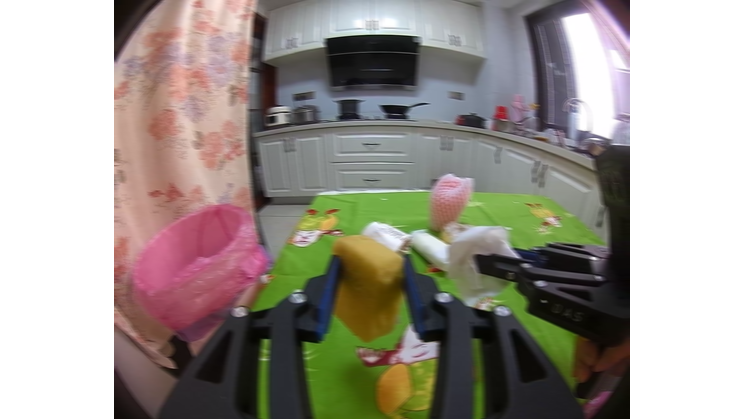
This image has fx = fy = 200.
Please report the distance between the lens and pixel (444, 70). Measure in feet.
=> Depth: 5.6 ft.
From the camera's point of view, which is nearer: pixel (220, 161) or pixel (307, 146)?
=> That's pixel (220, 161).
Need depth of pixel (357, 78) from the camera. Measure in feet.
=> I'd estimate 5.7 ft.
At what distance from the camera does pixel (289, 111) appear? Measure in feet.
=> Estimated at 5.8 ft.
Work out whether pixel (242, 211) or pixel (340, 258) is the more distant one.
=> Pixel (242, 211) is more distant.
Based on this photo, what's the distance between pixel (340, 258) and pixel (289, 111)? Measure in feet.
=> Roughly 7.1 ft.
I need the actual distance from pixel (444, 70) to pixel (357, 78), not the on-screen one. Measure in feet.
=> 3.3 ft or so.
